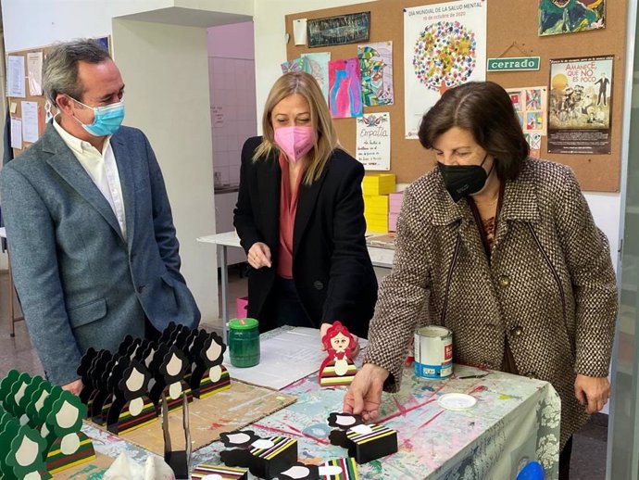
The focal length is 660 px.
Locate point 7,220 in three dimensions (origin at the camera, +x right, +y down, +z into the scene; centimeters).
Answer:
(-76, -5, 161)

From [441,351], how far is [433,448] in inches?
13.6

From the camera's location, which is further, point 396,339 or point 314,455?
point 396,339

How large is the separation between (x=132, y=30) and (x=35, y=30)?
3.31 feet

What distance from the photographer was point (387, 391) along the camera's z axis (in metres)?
1.47

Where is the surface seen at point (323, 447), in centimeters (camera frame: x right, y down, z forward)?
(1, 38, 122)

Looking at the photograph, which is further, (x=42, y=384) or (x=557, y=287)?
(x=557, y=287)

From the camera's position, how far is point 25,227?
62.1 inches

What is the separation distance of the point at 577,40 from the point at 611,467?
74.8 inches

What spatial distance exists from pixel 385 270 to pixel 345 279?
65.2 inches

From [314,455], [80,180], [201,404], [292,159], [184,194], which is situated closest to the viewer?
[314,455]

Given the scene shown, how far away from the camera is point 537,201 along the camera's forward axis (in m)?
1.47

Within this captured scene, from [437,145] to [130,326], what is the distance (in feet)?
3.09

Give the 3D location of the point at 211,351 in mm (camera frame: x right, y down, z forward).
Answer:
(-237, 245, 1452)

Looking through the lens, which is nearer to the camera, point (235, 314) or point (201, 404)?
point (201, 404)

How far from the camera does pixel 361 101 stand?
360cm

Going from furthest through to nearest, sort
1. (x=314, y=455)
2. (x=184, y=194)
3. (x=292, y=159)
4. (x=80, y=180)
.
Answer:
(x=184, y=194)
(x=292, y=159)
(x=80, y=180)
(x=314, y=455)

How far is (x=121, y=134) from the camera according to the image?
1888mm

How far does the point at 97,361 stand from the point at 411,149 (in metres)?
2.43

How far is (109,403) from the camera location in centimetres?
130

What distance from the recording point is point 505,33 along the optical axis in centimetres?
303

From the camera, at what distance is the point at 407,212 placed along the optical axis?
1.60 metres

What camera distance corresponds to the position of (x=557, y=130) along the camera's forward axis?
2.91m
